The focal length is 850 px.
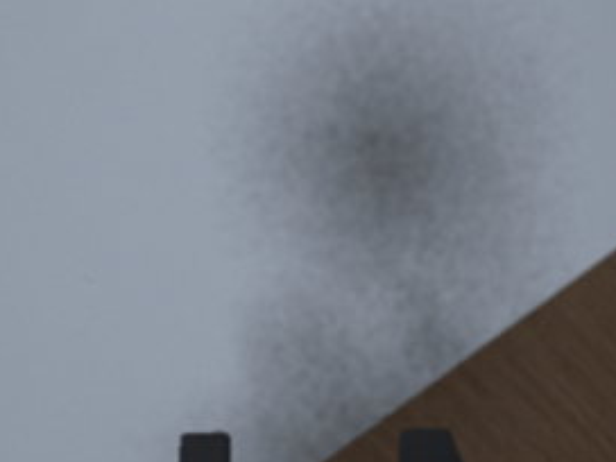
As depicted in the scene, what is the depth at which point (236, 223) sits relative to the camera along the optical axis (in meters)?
0.20

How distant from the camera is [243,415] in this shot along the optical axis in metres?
0.22

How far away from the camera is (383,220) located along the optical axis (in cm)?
20.3

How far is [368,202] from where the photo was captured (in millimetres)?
201

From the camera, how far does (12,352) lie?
0.705 feet

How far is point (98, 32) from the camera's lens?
7.30 inches
